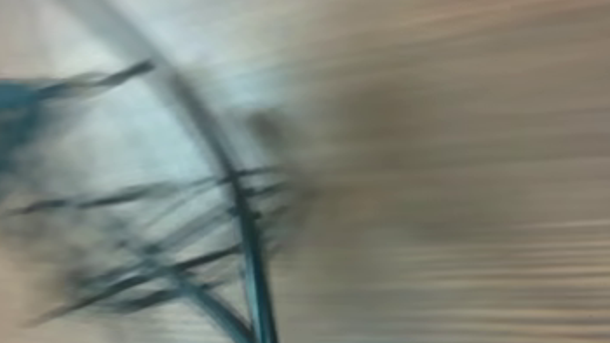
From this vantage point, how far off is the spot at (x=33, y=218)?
About 0.492 metres.
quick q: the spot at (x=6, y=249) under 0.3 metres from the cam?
No.
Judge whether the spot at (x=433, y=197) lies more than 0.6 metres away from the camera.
No.
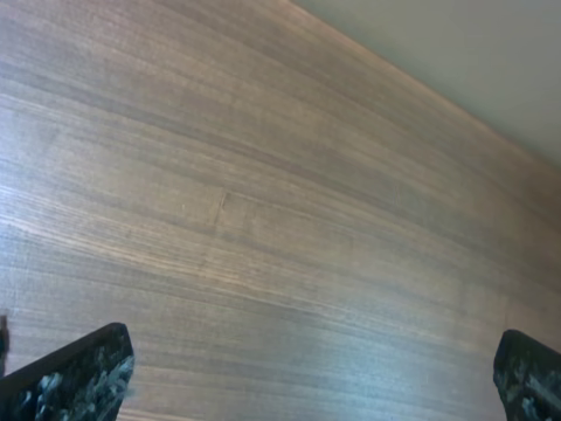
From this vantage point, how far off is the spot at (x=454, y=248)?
About 0.545 metres.
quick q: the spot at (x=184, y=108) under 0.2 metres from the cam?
No.
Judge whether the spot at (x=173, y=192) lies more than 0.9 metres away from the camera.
No.
